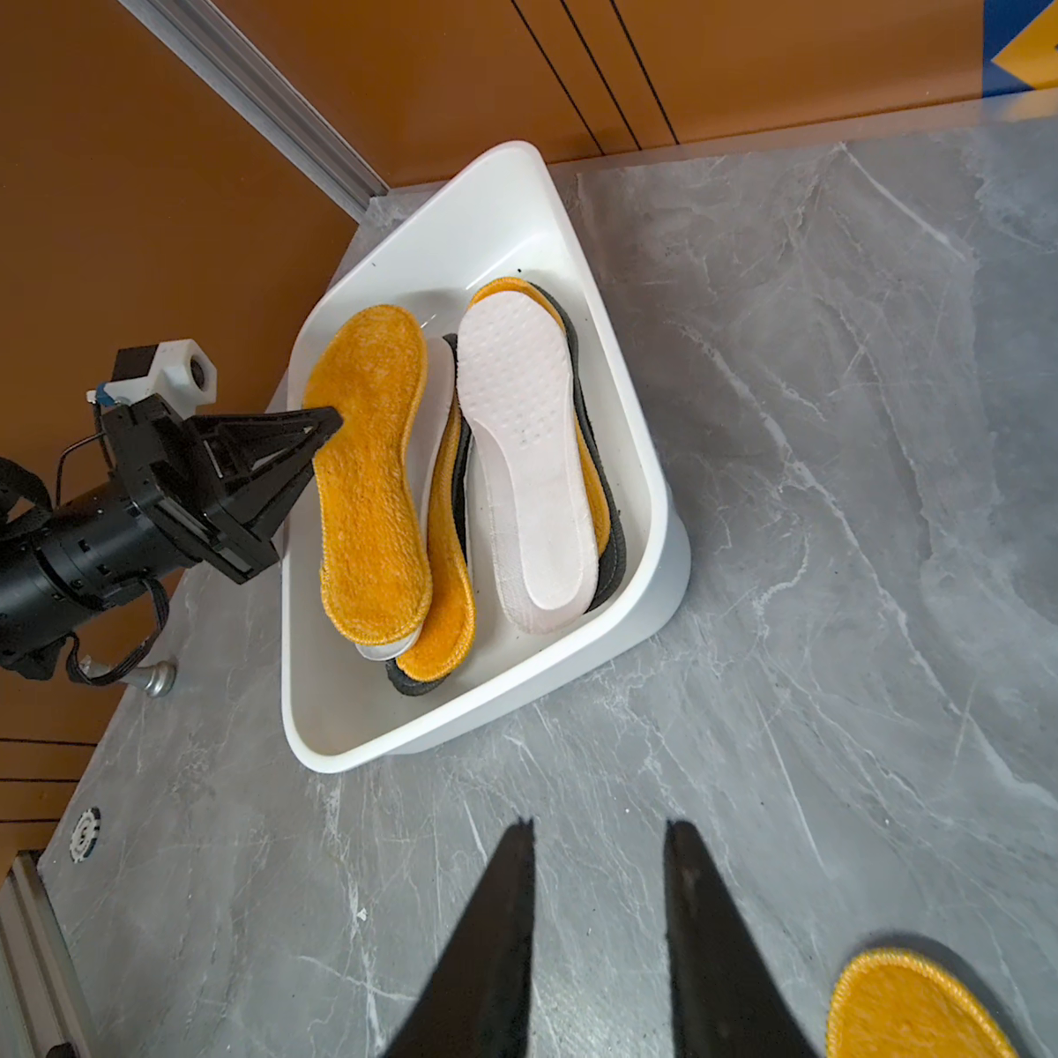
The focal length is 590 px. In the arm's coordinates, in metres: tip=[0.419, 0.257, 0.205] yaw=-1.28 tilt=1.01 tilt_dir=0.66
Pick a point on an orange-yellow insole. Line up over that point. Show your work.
Orange-yellow insole: at (372, 368)
Spot straight below the gripper: (831, 838)
Offset right in the image: about -0.233 m
Offset up in the image: about 0.254 m
Image right, in the arm's axes = (cos(yaw), sin(yaw)) = (cos(-1.28), sin(-1.28)) = (0.287, -0.958)
Image up, in the arm's axes = (-sin(yaw), cos(yaw)) = (0.958, 0.287)
Move = offset right * image right + offset up * image up = -0.233 * (0.287, -0.958) + 0.254 * (0.958, 0.287) = (0.176, 0.296) m
Goal = tip + move = (0.419, 0.257) + (0.176, 0.296) = (0.595, 0.553) m
Length of the move = sqrt(0.176^2 + 0.296^2) = 0.344 m
Lined up already (within 0.02 m)? 0.344 >= 0.02, so no
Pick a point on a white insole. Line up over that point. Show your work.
White insole: at (513, 354)
Spot straight below the gripper: (831, 838)
Offset right in the image: about -0.150 m
Offset up in the image: about 0.262 m
Image right, in the arm's axes = (cos(yaw), sin(yaw)) = (cos(-1.28), sin(-1.28)) = (0.287, -0.958)
Image up, in the arm's axes = (-sin(yaw), cos(yaw)) = (0.958, 0.287)
Move = offset right * image right + offset up * image up = -0.150 * (0.287, -0.958) + 0.262 * (0.958, 0.287) = (0.208, 0.219) m
Goal = tip + move = (0.419, 0.257) + (0.208, 0.219) = (0.627, 0.476) m
Length of the move = sqrt(0.208^2 + 0.219^2) = 0.302 m
Lined up already (within 0.02 m)? 0.302 >= 0.02, so no
